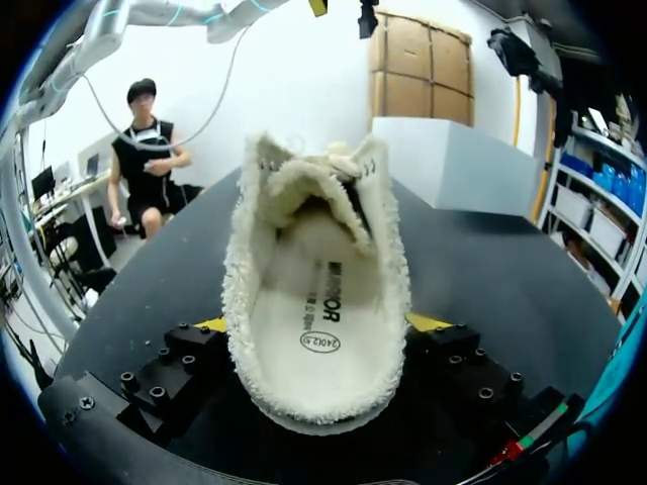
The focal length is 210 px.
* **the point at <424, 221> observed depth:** 26.1 centimeters
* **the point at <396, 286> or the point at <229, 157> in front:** the point at <396, 286>
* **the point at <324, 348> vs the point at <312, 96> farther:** the point at <312, 96>
